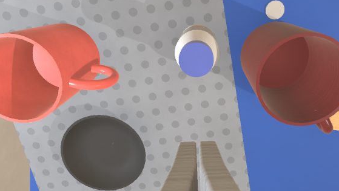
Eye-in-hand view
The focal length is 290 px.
farther-by the bowl at pixel (103, 152) vs the coin at pixel (274, 10):
8.2 centimetres.
farther-by pixel (148, 145) vs the mug at pixel (298, 74):
5.7 centimetres.
farther-by pixel (126, 120) vs pixel (333, 91):
12.6 centimetres.
which farther the bottle at pixel (197, 51) vs pixel (249, 97):
Pixel (249, 97).
camera range to pixel (271, 163):
37.9 centimetres.
